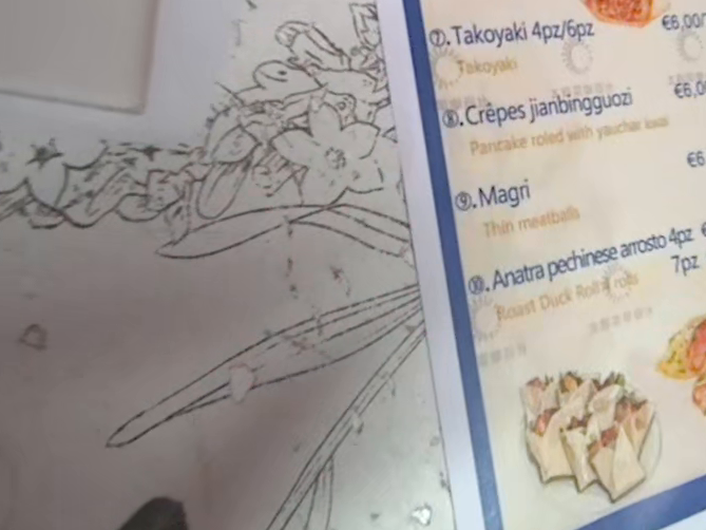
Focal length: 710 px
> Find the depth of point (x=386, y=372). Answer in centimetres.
Its depth is about 15.8 centimetres.
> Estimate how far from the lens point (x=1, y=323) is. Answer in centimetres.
Somewhere near 14.1 centimetres.
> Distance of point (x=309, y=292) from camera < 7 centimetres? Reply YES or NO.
NO
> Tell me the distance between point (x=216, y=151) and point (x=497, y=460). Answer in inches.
I'd say 3.5 inches.
